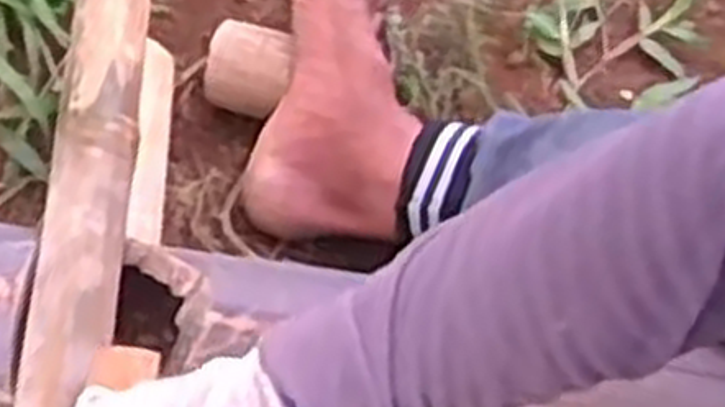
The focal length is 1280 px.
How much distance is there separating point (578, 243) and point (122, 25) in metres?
0.352

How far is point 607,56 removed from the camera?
925 millimetres

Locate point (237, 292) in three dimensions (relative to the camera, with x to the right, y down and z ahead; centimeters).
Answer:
(-6.5, 4.6, 67.2)

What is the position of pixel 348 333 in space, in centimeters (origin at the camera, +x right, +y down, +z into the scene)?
(-0.5, 5.2, 51.4)

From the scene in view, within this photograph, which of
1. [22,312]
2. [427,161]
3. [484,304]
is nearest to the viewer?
[484,304]

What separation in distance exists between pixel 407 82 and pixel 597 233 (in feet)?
1.490

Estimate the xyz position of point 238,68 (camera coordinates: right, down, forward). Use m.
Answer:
(-0.083, -0.091, 0.858)

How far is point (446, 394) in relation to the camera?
0.499m

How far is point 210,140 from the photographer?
34.82 inches

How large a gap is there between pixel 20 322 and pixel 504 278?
0.958ft

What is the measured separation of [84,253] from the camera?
658mm

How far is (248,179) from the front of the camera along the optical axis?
2.739 feet

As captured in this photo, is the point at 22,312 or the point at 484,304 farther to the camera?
the point at 22,312

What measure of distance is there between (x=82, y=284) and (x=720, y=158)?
1.155 ft

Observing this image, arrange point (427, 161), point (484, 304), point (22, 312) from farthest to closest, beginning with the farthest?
point (427, 161)
point (22, 312)
point (484, 304)

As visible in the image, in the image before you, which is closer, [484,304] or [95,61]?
[484,304]

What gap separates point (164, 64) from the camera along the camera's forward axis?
857 millimetres

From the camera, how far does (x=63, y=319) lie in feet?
2.103

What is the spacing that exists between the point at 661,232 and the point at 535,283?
5.3 cm

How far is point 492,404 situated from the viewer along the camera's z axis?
498 millimetres

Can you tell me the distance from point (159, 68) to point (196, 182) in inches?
3.18

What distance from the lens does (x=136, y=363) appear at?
60.1 centimetres
